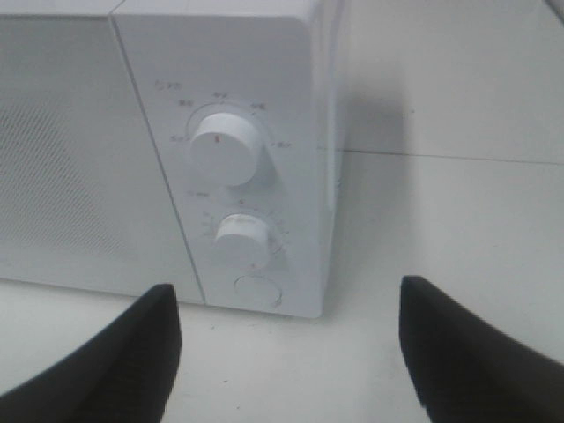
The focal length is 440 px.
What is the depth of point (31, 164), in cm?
27.4
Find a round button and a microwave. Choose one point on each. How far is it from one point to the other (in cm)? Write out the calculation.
Round button: pixel (226, 145), depth: about 22.0 cm
Microwave: pixel (173, 128), depth: about 23.5 cm
Difference in the image plane: about 3.2 cm
Depth difference = 23.5 - 22.0 = 1.5 cm
Distance = sqrt(difference in the image plane^2 + depth difference^2) = sqrt(3.2^2 + 1.5^2) = 3.5 cm
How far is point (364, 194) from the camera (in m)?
0.46
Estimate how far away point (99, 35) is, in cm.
20.7
